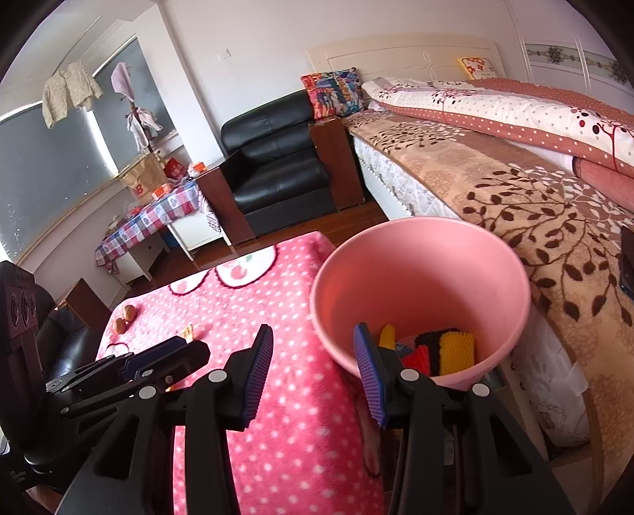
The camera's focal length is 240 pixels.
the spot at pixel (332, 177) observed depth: 1.31 meters
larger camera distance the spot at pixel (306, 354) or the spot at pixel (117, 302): the spot at pixel (117, 302)
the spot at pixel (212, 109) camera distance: 1.58 meters
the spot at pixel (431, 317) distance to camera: 0.36 meters
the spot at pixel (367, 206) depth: 1.39 meters
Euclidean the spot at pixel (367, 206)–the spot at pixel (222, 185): 0.86 meters
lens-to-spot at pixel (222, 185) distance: 1.30 meters
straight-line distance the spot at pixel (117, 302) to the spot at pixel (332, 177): 2.08 meters
